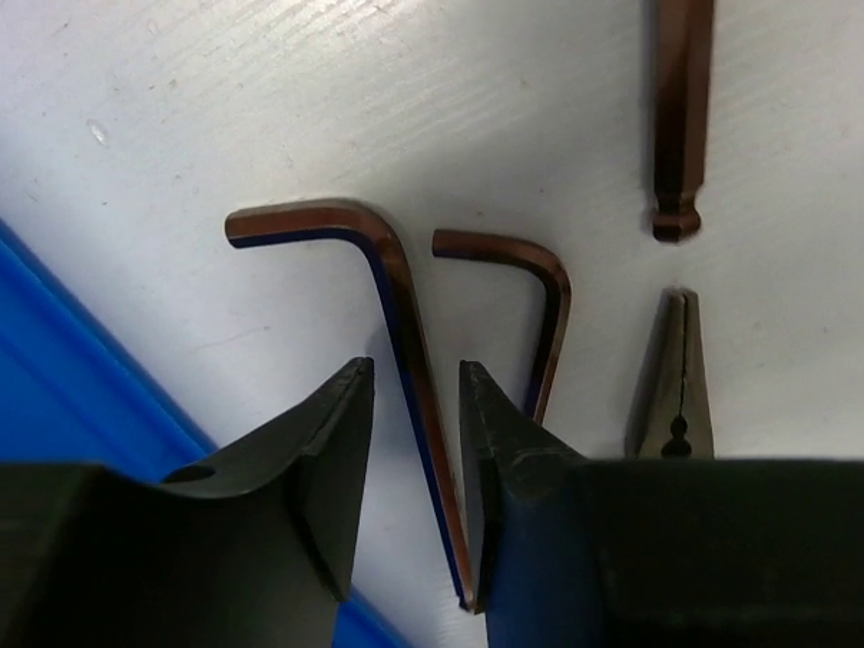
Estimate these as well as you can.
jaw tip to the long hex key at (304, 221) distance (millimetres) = 49
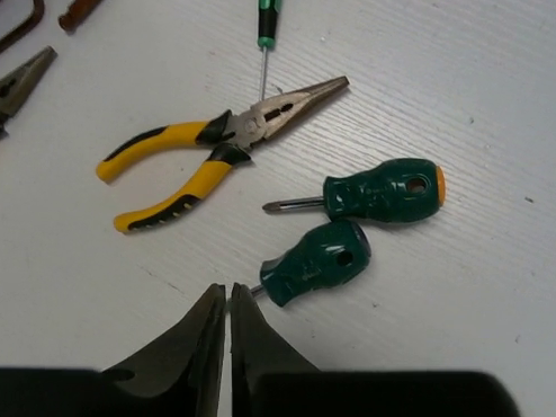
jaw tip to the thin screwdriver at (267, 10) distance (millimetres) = 190
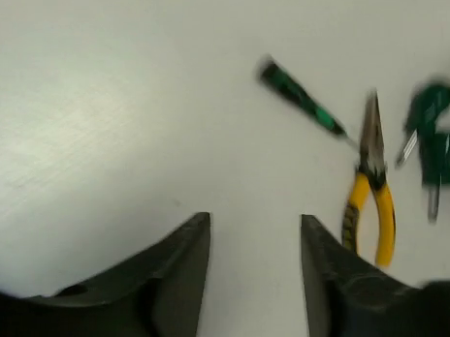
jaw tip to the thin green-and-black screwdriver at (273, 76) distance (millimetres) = 198
